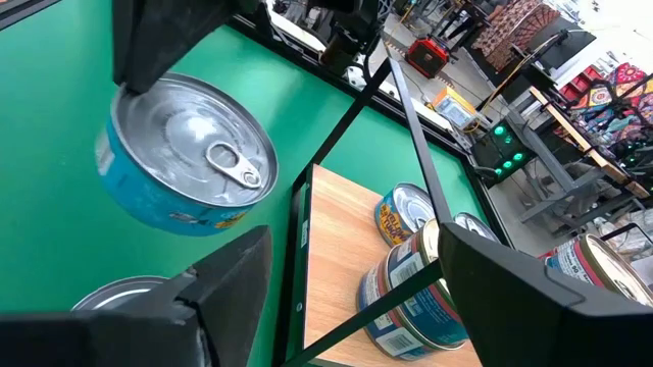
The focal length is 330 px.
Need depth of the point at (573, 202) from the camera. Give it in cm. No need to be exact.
around 290cm
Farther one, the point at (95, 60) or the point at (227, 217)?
the point at (95, 60)
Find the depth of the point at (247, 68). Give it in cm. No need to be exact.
around 51cm
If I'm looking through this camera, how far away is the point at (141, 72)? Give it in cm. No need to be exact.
around 15cm
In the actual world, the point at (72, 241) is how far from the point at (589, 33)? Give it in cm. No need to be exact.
around 487cm
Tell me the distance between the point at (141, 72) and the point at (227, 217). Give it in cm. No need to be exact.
around 7cm
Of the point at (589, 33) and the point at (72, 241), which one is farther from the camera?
the point at (589, 33)
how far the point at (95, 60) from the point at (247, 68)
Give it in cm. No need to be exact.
around 20cm
